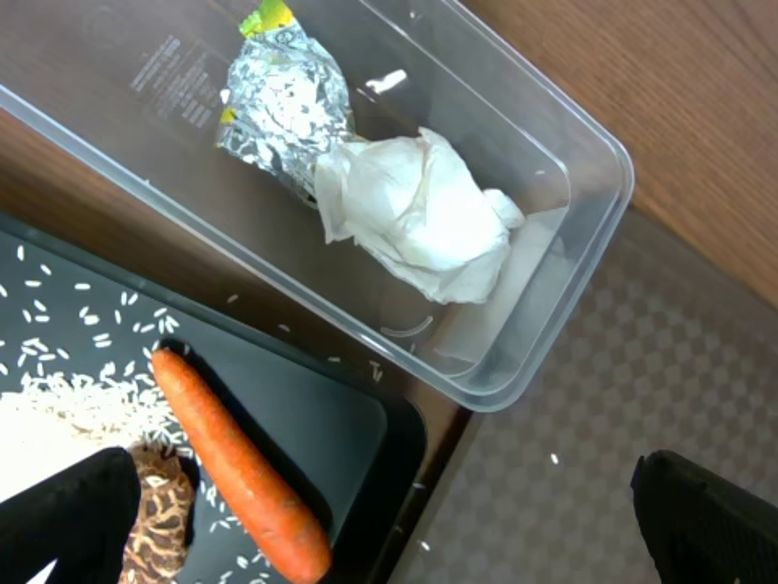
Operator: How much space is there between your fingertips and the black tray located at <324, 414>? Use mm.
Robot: Approx. 196 mm
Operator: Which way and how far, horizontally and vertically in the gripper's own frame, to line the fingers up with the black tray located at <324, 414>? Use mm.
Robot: Left: 35 mm, down: 113 mm
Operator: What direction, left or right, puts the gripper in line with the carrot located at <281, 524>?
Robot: Left
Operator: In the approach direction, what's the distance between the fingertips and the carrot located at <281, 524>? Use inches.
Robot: Approx. 4 in
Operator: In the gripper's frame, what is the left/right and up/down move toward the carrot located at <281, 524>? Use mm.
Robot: Left: 52 mm, down: 139 mm
